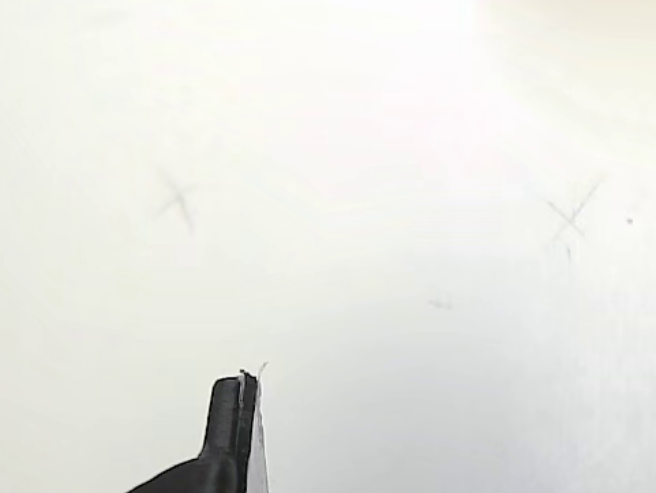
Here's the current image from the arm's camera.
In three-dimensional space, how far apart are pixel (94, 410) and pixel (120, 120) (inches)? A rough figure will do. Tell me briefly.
The distance of pixel (94, 410) from pixel (120, 120) is about 3 in.
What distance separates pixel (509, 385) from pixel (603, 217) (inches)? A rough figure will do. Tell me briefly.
The real-world distance between pixel (509, 385) and pixel (603, 217) is approximately 2 in.
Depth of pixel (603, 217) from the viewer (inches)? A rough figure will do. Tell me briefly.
Along the camera's viewing axis, pixel (603, 217) is 9 in out.
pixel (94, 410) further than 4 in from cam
yes
